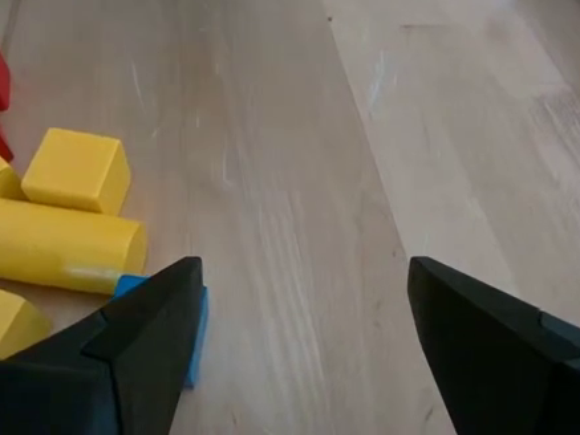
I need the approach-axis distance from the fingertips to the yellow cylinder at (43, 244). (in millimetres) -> 42 mm.
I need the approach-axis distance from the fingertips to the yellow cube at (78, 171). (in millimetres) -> 63 mm.
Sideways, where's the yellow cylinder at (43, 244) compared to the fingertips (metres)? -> Left: 0.091 m.
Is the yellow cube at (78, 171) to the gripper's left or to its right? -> Left.
